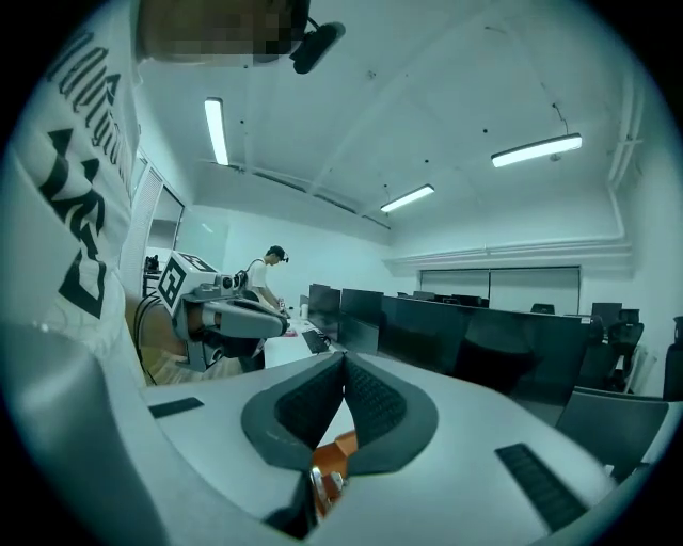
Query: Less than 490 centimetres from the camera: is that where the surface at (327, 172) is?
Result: Yes
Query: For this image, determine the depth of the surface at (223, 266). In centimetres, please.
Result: 279.5 centimetres
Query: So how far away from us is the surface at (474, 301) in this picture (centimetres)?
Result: 277.1 centimetres
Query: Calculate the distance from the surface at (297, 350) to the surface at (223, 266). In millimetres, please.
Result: 2769 millimetres
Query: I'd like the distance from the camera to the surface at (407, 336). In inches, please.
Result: 20.0 inches
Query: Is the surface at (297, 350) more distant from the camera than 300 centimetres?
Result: No
